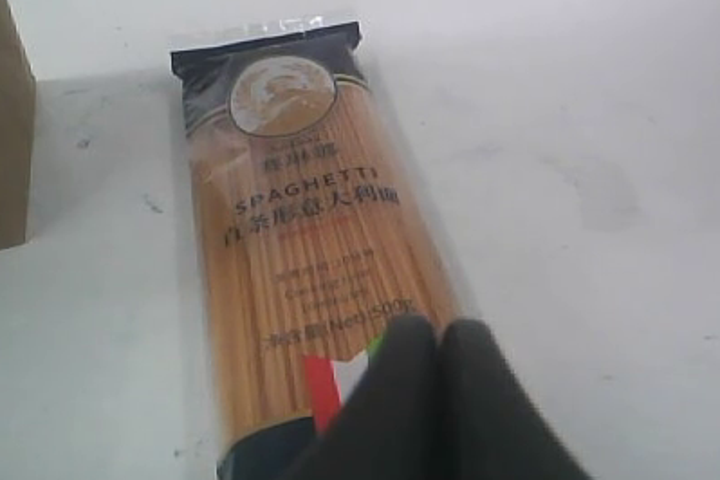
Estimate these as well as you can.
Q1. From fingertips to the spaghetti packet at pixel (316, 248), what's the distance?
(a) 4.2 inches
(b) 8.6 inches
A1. (b) 8.6 inches

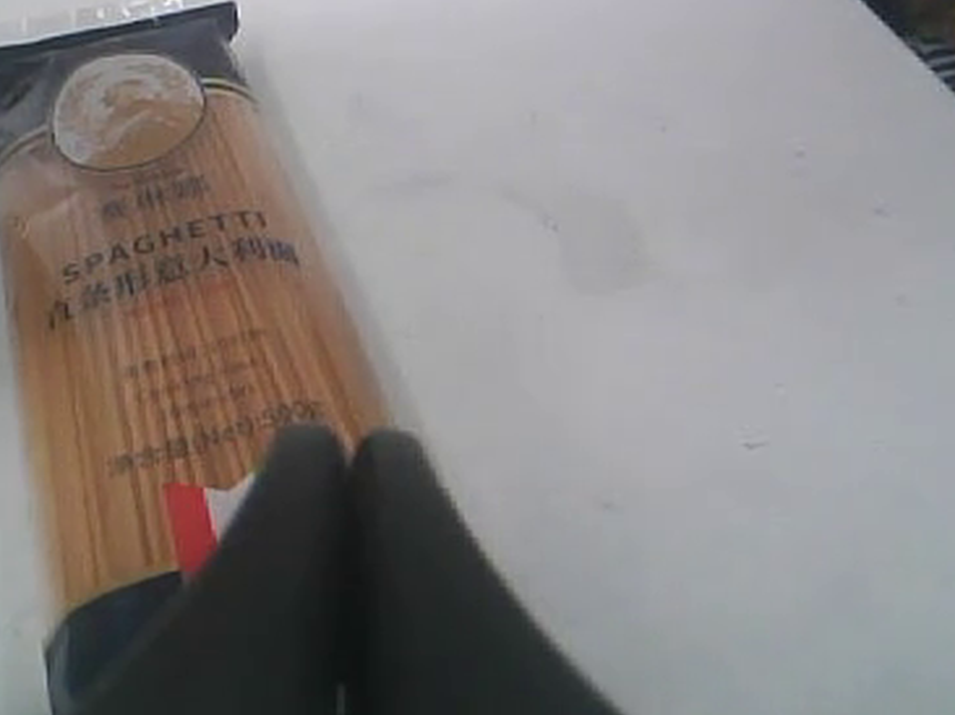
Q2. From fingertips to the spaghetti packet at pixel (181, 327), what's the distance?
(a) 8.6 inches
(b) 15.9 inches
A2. (a) 8.6 inches

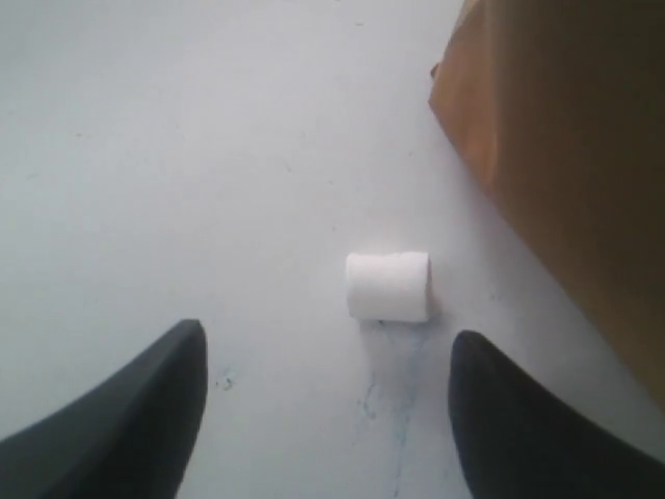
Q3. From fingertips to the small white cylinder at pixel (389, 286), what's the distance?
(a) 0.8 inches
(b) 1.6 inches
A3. (b) 1.6 inches

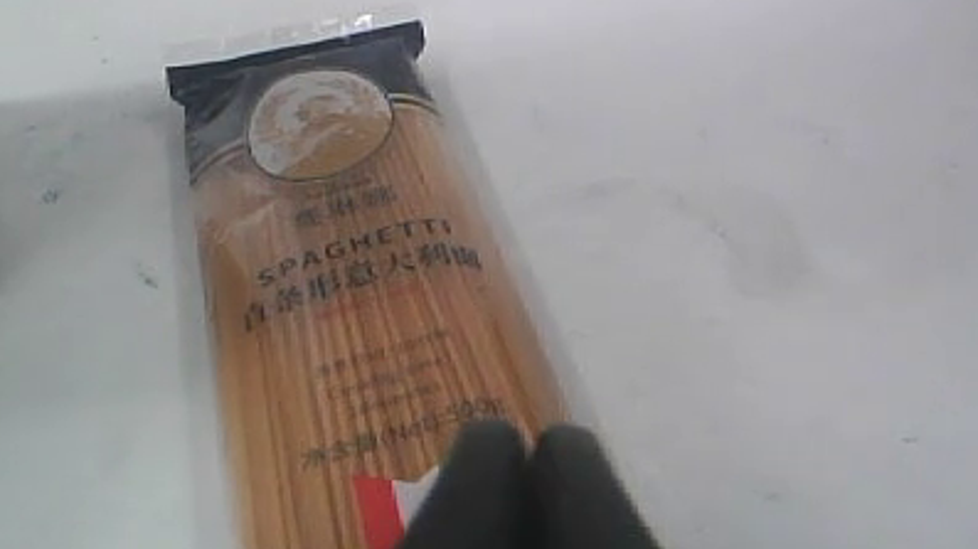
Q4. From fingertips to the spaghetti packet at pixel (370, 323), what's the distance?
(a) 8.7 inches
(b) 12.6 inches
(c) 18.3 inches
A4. (a) 8.7 inches

